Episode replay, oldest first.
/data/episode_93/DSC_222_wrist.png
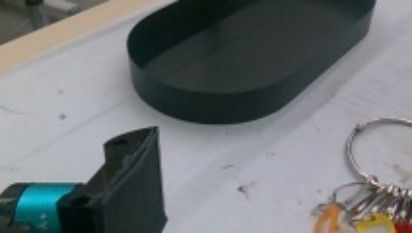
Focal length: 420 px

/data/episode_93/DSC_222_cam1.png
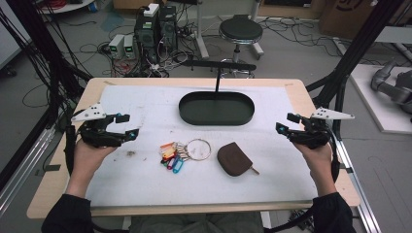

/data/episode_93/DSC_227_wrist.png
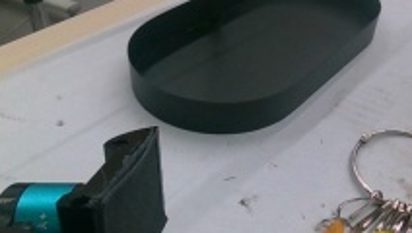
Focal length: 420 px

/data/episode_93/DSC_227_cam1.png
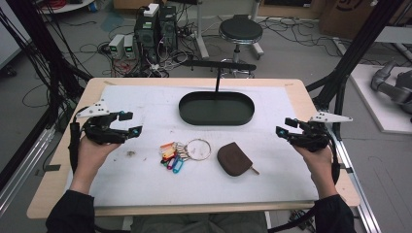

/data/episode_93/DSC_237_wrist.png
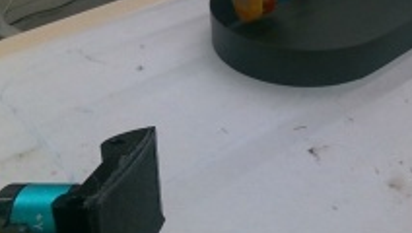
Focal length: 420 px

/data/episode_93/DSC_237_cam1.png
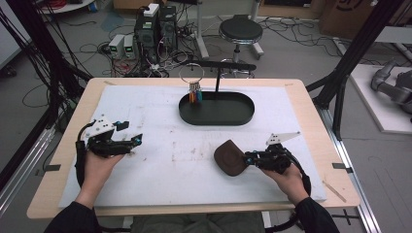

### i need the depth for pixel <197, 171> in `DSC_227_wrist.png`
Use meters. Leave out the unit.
0.292

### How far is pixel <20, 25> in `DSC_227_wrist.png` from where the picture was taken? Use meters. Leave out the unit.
1.756

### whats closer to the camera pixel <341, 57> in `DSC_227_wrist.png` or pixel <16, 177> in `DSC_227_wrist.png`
pixel <16, 177> in `DSC_227_wrist.png`

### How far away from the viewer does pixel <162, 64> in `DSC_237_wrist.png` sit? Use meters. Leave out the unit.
0.339

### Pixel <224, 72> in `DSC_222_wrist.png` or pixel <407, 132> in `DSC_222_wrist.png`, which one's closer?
pixel <407, 132> in `DSC_222_wrist.png`

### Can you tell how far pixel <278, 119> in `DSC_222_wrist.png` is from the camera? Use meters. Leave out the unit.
0.333

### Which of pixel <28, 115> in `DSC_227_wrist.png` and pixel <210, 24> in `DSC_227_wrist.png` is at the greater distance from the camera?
pixel <210, 24> in `DSC_227_wrist.png`

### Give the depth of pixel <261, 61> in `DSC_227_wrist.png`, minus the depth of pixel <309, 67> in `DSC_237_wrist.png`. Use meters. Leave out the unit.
0.113

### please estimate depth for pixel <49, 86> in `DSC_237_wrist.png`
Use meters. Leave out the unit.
0.329

